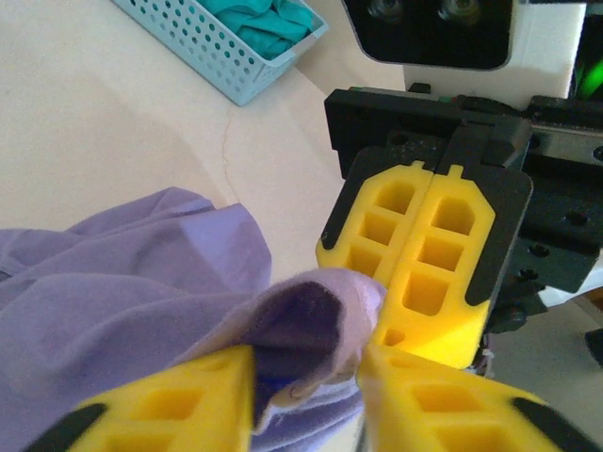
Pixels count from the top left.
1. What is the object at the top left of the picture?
A light blue plastic basket
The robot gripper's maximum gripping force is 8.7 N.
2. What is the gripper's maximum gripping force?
8.7 N
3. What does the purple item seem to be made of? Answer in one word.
Fabric
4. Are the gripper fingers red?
No, the gripper fingers are yellow.
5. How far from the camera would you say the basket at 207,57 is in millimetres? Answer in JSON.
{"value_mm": 463}
